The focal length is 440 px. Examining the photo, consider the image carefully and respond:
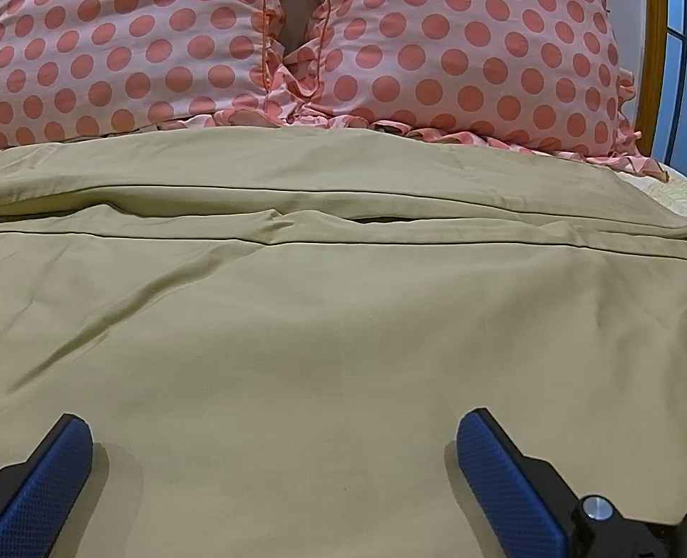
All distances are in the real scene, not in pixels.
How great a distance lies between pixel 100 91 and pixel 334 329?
0.404 m

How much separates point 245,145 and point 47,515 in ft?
1.007

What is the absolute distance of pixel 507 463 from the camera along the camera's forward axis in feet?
0.279

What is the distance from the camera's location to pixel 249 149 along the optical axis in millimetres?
325

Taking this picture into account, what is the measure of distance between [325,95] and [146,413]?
0.413 m

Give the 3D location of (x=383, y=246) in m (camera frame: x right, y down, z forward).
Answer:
(0.019, -0.015, 0.209)

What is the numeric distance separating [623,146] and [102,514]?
0.611 meters

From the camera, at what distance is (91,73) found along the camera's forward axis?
1.241ft

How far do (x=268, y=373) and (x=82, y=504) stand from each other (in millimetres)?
68

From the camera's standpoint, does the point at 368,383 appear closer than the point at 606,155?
Yes

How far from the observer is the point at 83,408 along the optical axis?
10.8cm

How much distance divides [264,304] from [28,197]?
17.9 cm

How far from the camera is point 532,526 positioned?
0.070m

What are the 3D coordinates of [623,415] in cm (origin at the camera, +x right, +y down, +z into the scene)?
(9.5, 4.3, 11.9)

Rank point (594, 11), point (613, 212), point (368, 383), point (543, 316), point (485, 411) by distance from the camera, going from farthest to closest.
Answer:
point (594, 11) → point (613, 212) → point (543, 316) → point (368, 383) → point (485, 411)

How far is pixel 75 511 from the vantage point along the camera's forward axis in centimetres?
8.1

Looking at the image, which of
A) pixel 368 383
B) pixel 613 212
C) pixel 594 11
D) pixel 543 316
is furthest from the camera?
pixel 594 11

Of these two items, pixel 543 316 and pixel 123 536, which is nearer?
pixel 123 536

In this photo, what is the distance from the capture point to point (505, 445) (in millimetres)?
91

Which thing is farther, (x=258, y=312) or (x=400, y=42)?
(x=400, y=42)

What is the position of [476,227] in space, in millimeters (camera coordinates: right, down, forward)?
(72, -28, 230)

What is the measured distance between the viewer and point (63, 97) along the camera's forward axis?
38.0 centimetres

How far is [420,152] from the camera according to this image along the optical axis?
0.354 m
